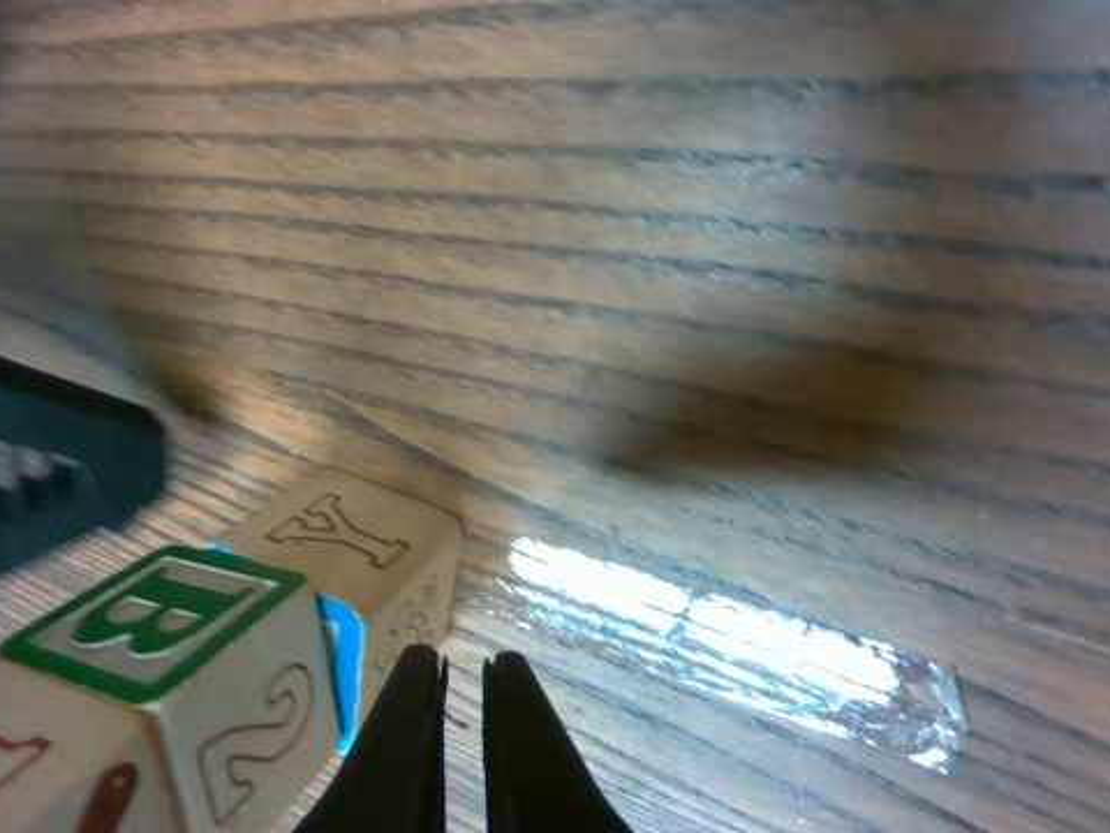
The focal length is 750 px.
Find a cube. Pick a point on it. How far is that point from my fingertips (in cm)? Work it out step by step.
Where the fingertips would meet: at (484, 689), depth ≈ 9.5 cm
Cube: at (186, 639), depth ≈ 9.2 cm
Ahead = object depth − fingertip depth = 9.2 − 9.5 = -0.3 cm
Right of the fingertips ≈ -3.7 cm
Down from the fingertips ≈ -0.7 cm
Distance = √(ahead² + right² + down²) = √((-0.3)² + (-3.7)² + (-0.7)²) = 3.8 cm
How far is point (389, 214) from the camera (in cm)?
11.6
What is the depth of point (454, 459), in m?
0.127
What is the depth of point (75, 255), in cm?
15.2
